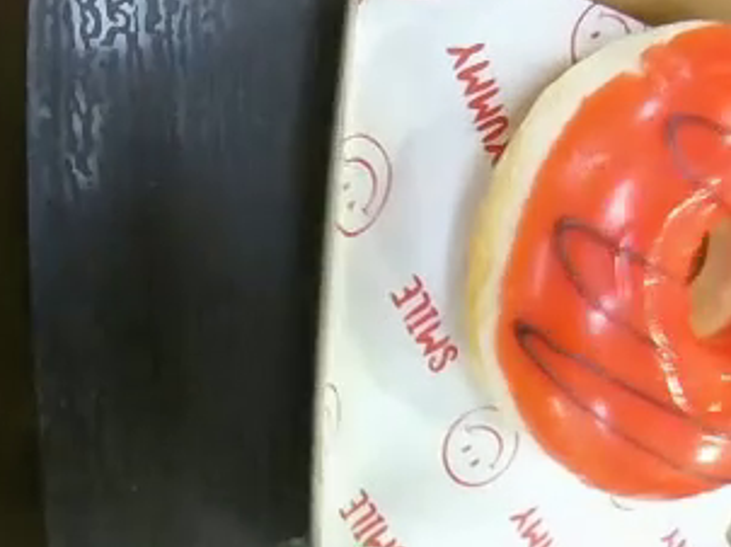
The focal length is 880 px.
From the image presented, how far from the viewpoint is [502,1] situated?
16.5cm

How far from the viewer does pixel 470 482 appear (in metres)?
0.189

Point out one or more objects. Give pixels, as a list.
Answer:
- red donut (606, 357)

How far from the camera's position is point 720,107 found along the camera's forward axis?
144mm

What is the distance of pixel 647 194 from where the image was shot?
14.5 centimetres
